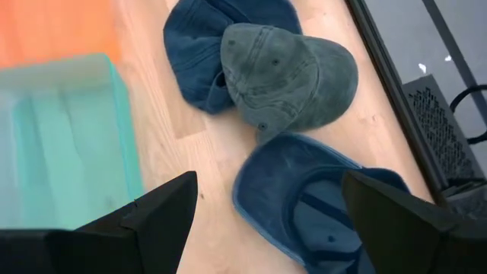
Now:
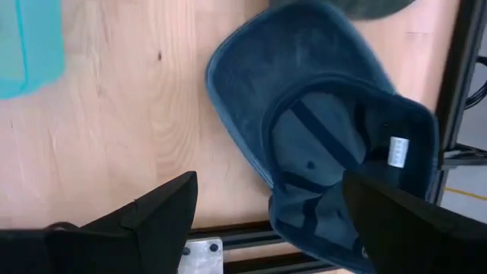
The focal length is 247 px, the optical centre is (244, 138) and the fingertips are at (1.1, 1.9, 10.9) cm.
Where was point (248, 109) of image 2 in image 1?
[268, 211]
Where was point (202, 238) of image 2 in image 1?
out of view
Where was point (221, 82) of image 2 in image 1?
[244, 199]
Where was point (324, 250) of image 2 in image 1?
out of view
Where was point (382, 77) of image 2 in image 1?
[346, 160]
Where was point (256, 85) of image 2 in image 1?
[268, 192]
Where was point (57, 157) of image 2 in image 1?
out of view
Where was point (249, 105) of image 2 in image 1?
[268, 208]
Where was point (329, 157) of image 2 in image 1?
[343, 228]
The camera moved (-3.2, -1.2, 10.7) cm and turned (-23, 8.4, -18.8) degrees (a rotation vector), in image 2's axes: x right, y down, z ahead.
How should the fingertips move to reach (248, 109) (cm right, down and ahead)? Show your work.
Same point in image 1: (268, 211)
Lens distortion: small
Without the rotation = (268, 211) rotated by (23, -8.4, 18.8) degrees = (224, 109)
Parallax in x = 224 - 248 = -24 px
Pixels from centre = 224 - 244 = -20 px
Depth = (focal length * move right - pixels from centre * move ahead) / parallax = (247 * (-3.2) - (-20) * 10.7) / (-24) = (-790.4 - (-214)) / (-24) = -576.4 / (-24) = 24.0 cm
Right of the camera = (x - centre x) * depth / focal length = (248 - 244) * 24.0 / 247 = 0.4 cm
Down from the camera = (y - centre y) * depth / focal length = (109 - 138) * 24.0 / 247 = -2.8 cm
Offset = (right, down, depth) - fingertips = (0.4, -2.8, 24.0) - (1.1, 1.9, 10.9) = (-0.7, -4.7, 13.1) cm
Is that point where the fingertips would close? no
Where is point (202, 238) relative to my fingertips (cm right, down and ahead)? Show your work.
Same point in image 1: out of view, so can't triangulate
Depth ~ 27.2 cm
Right of the camera = (x - centre x) * depth / focal length = (202 - 244) * 27.2 / 247 = -4.6 cm
Down from the camera = (y - centre y) * depth / focal length = (238 - 138) * 27.2 / 247 = 11.0 cm
Offset = (right, down, depth) - fingertips = (-4.6, 11.0, 27.2) - (1.1, 1.9, 10.9) = (-5.7, 9.1, 16.3) cm
Is that point where the fingertips would close? no
